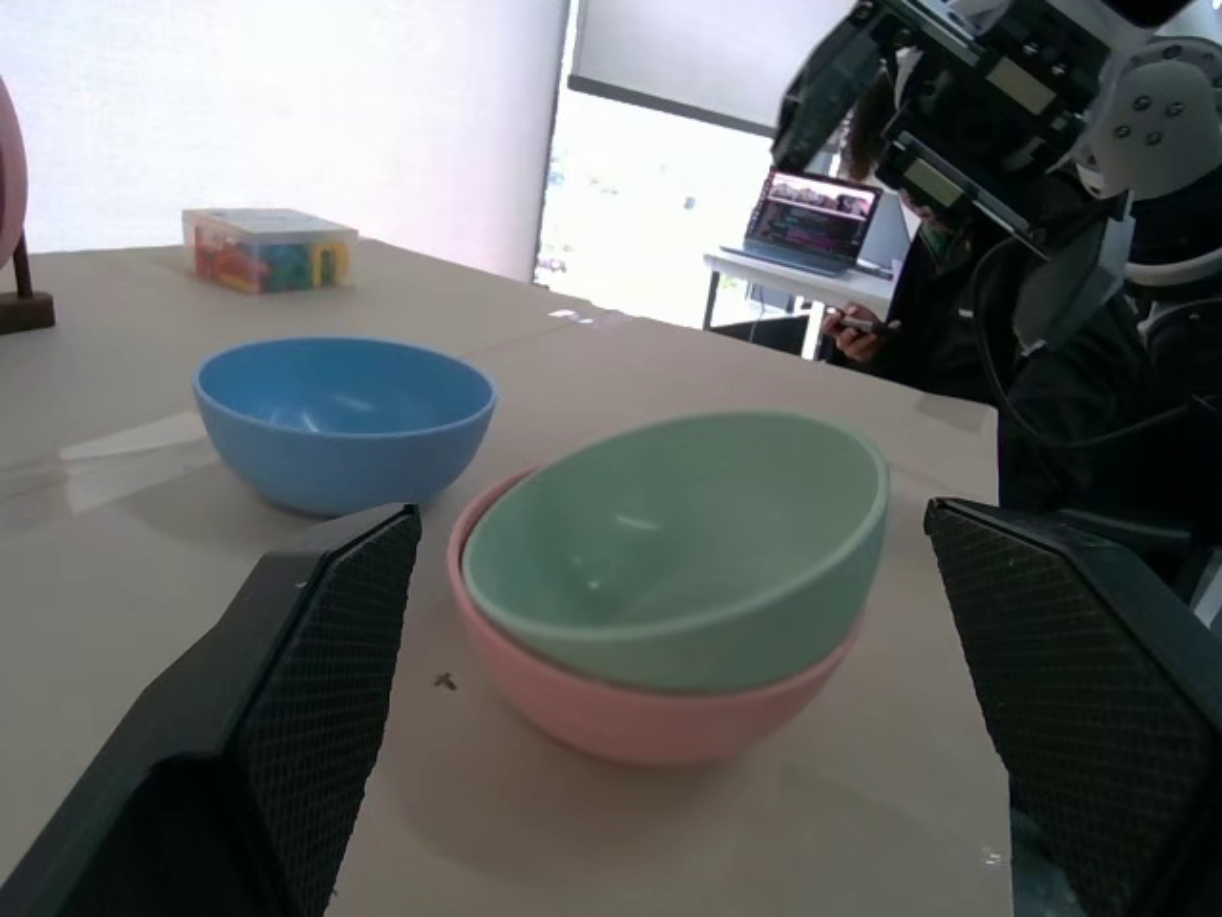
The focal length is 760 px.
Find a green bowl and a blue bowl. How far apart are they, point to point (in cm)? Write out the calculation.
Green bowl: at (694, 554), depth ~ 28.3 cm
Blue bowl: at (346, 440), depth ~ 29.6 cm
Offset across the image ~ 14.2 cm
Depth offset = 29.6 - 28.3 = 1.3 cm
Total distance = sqrt(offset across the image**2 + depth offset**2) = sqrt(14.2**2 + 1.3**2) = 14.3 cm
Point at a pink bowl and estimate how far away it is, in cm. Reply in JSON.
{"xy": [608, 721], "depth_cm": 19.7}
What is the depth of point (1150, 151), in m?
0.276
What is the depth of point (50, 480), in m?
0.337
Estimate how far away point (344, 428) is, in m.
0.392
